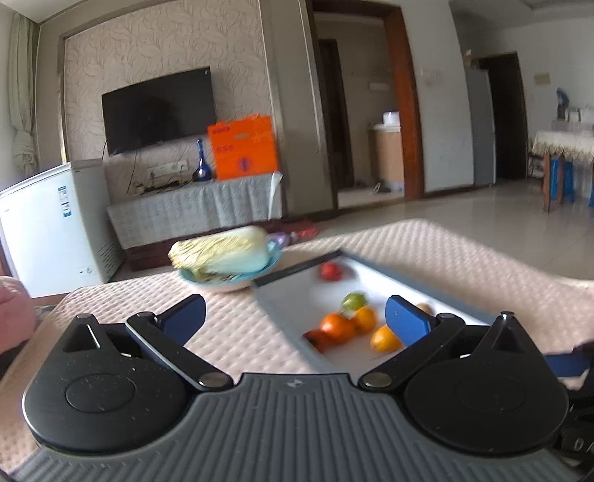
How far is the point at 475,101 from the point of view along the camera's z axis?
2.468m

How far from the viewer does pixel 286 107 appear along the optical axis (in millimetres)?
2049

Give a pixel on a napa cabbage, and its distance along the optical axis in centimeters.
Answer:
(223, 254), 48.8 centimeters

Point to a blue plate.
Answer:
[227,283]

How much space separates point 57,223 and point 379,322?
1908mm

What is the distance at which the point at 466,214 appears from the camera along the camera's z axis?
2134mm

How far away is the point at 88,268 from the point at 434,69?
3469mm

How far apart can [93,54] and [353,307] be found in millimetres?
2682

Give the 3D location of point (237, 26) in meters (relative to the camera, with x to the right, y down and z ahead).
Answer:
(-0.485, -1.691, 1.770)

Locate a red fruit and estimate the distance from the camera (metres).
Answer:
(330, 271), 0.445 metres

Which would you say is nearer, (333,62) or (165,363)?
(165,363)

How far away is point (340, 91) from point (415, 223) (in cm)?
318.2

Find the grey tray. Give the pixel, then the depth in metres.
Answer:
(385, 278), 0.393 metres

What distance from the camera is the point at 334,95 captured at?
327.4cm

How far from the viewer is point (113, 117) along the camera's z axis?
1.680 meters

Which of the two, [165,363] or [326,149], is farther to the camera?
[326,149]

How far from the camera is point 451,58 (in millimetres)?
2229

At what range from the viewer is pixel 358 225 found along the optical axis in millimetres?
2222

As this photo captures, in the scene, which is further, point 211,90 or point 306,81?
point 306,81

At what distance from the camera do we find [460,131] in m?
2.508

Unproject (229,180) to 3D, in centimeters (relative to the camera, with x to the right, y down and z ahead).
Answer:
(-42.6, -33.9, 173.0)
